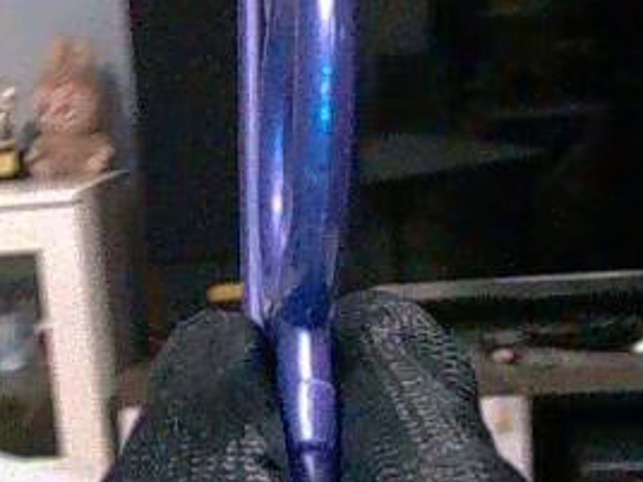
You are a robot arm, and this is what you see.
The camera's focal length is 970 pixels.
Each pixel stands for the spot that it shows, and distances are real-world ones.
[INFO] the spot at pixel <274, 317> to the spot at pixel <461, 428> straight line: 2.1 centimetres
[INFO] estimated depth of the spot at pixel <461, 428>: 7.6 centimetres
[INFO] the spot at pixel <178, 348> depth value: 9.2 centimetres
